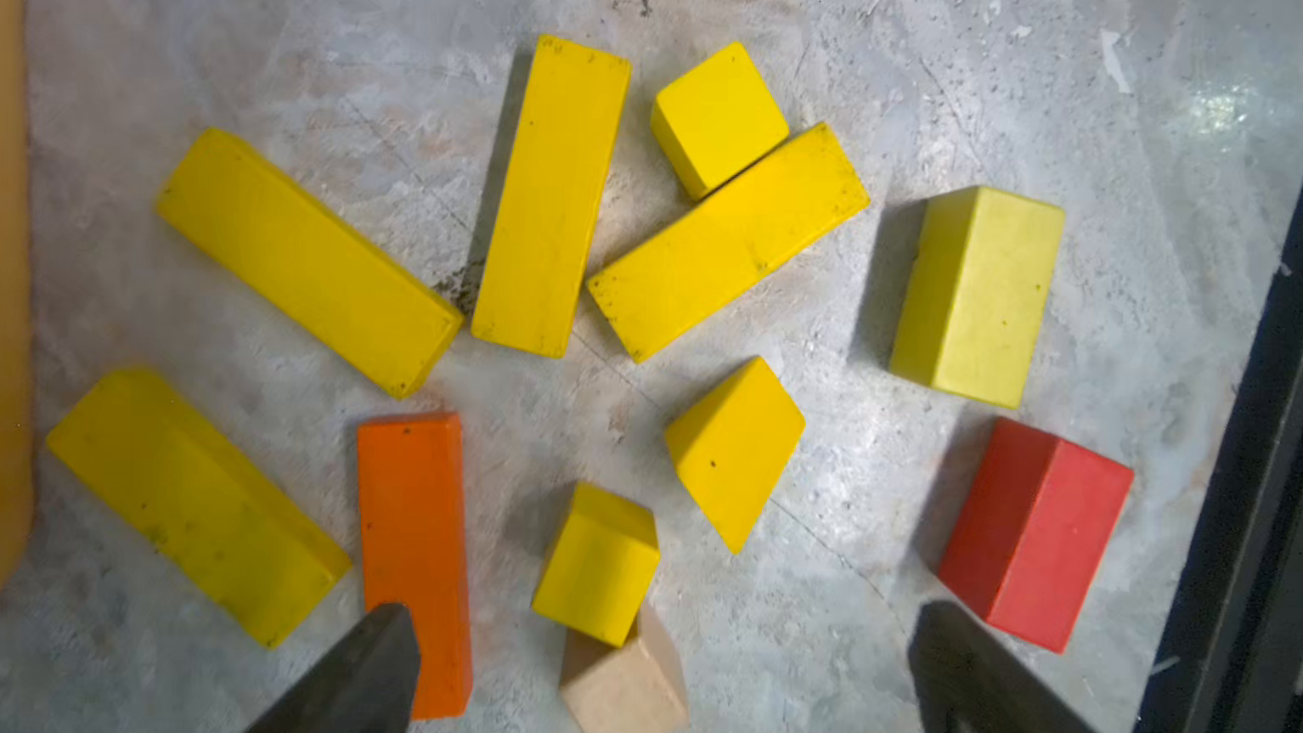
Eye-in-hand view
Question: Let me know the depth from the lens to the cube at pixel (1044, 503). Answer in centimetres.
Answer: 17.5 cm or so.

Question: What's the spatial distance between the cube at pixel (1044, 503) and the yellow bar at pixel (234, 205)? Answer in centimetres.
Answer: It comes to 25.9 cm.

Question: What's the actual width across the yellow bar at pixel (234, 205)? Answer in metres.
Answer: Something like 0.031 m.

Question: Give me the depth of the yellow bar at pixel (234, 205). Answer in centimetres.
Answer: 17.0 cm from the camera.

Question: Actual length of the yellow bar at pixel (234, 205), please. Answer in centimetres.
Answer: around 9.2 cm

